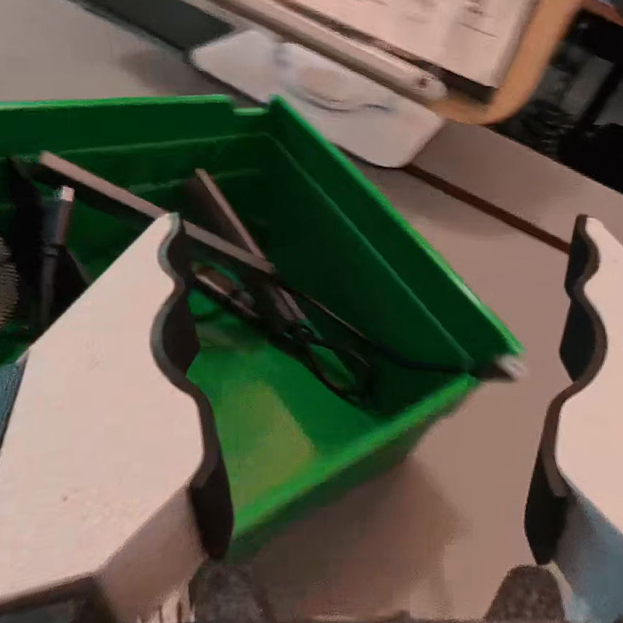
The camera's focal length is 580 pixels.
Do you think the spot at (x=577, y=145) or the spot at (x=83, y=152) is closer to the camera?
The spot at (x=83, y=152)
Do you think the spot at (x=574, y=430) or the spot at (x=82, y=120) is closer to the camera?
The spot at (x=574, y=430)
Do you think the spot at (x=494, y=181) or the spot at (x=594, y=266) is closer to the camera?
The spot at (x=594, y=266)
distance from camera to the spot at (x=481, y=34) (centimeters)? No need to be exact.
41 cm
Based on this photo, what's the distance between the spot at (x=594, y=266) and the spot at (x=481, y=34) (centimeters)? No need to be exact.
38 cm
